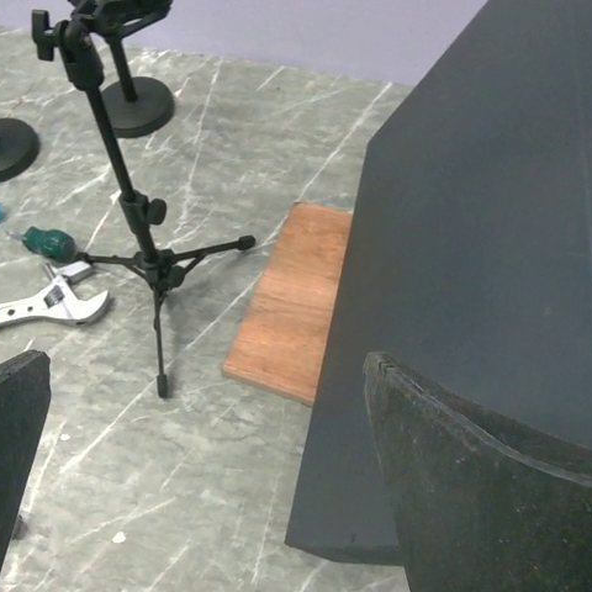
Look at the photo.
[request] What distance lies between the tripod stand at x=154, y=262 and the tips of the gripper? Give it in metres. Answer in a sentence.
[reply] The tripod stand at x=154, y=262 sits 0.366 m from the gripper's fingertips.
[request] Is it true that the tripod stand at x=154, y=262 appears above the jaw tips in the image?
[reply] Yes.
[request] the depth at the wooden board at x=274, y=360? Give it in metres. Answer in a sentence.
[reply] The wooden board at x=274, y=360 sits 0.508 m from the camera.
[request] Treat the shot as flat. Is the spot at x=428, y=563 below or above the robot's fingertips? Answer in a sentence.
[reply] In the shot, the spot at x=428, y=563 is below the robot's fingertips.
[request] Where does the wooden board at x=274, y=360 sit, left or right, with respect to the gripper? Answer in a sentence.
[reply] To bring the tool in line with the wooden board at x=274, y=360, nudge it right.
